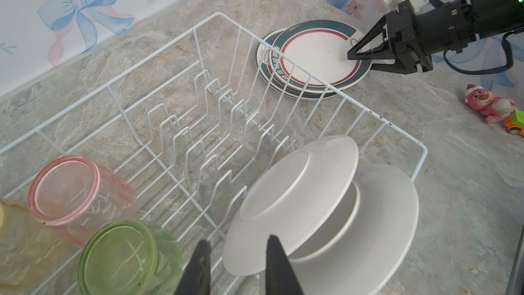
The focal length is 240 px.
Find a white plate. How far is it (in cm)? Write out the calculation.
Pixel: (294, 196)
Endpoints: (225, 267), (352, 140)
Apparent size = √((352 - 225)² + (267 - 140)²) = 180 px
Actual size ≈ 16.4 cm
Distance = focal length · actual size / apparent size = 240 · 16.4 / 180 = 21.9 cm
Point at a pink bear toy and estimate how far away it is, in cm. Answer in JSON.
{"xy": [493, 106], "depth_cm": 41.1}
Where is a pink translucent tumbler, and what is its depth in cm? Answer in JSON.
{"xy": [79, 196], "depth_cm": 22.9}
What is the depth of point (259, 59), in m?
0.47
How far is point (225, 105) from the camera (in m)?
0.43
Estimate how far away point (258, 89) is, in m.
0.45
